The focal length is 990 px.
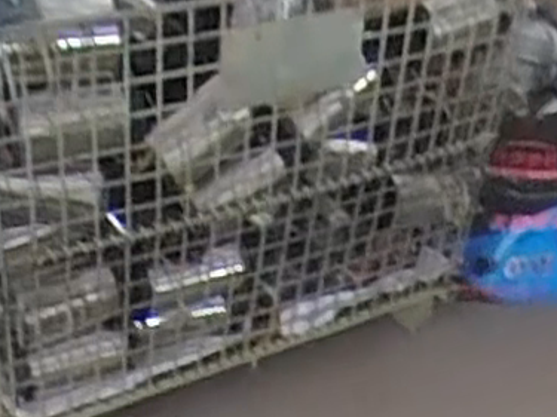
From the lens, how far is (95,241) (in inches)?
56.56

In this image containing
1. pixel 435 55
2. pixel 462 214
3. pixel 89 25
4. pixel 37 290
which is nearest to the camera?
pixel 89 25

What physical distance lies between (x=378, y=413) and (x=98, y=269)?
75.3 cm

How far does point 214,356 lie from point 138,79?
58.2 cm

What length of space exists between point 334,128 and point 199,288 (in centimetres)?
33.7

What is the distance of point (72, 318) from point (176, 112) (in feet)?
1.176

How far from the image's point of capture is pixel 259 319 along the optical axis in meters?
1.734

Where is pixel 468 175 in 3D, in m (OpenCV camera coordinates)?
(0.340, -0.056, 1.838)

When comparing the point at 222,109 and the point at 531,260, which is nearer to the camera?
the point at 222,109

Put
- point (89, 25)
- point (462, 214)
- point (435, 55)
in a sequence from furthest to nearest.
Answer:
1. point (462, 214)
2. point (435, 55)
3. point (89, 25)

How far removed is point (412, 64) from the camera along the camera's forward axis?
5.275 ft

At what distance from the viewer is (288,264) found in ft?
5.549

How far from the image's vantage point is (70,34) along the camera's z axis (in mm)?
1248

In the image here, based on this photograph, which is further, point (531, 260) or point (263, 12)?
point (531, 260)

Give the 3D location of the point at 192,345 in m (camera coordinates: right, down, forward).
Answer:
(-0.148, 0.234, 1.680)

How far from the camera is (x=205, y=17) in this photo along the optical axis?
1.409 meters

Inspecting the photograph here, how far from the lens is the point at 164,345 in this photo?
1648mm

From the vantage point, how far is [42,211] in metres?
1.382

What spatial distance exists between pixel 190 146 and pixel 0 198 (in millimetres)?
285

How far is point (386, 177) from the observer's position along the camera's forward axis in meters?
1.709

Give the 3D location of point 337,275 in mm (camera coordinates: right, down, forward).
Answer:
(104, 120, 1773)

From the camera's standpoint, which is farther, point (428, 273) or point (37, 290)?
point (428, 273)

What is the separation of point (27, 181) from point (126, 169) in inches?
5.64
